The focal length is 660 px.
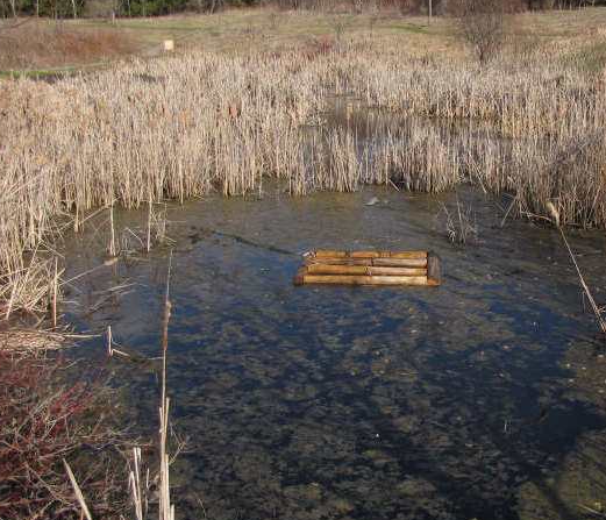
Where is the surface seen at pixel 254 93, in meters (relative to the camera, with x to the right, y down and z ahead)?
(-0.99, -3.36, 13.18)

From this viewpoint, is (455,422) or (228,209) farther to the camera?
(228,209)

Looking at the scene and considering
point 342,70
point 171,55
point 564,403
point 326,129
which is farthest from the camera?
point 171,55

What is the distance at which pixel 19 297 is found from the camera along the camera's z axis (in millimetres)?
4683

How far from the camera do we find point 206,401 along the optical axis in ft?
12.4

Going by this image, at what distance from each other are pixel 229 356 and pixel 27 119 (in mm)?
4814

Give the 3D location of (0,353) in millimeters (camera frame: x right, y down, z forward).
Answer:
(-1357, 416, 2993)

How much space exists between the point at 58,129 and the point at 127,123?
0.89 meters

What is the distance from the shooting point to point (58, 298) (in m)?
4.97

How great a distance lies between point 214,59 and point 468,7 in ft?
22.2

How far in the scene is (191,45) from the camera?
24.6 metres

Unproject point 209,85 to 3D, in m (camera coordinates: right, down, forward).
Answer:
(-1.82, -3.41, 12.75)

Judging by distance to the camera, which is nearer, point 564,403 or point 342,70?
point 564,403

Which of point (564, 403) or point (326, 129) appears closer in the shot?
point (564, 403)

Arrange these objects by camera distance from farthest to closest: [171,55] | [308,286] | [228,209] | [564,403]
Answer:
[171,55] → [228,209] → [308,286] → [564,403]

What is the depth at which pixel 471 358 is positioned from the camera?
416 cm

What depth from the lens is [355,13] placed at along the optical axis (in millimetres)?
30964

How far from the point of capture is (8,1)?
31193 mm

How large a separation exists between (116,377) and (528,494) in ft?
7.83

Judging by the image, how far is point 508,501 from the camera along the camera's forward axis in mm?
2968

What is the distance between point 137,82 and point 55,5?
25061 mm

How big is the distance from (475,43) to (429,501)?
16.5 m

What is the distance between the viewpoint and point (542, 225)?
6729mm
